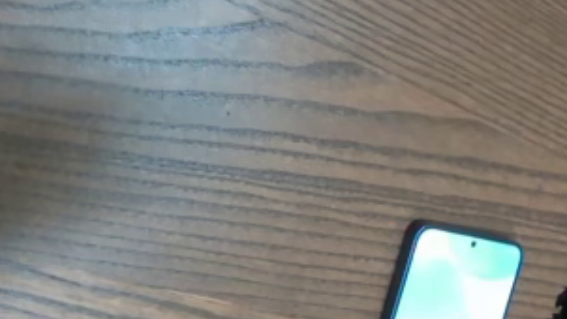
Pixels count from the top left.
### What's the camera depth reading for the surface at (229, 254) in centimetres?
26.6 cm

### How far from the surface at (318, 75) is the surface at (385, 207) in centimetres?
7.5 cm

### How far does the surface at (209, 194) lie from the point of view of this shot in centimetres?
25.6 cm

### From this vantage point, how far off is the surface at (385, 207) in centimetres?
29.8 cm

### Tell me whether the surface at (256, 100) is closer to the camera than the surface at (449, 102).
Yep

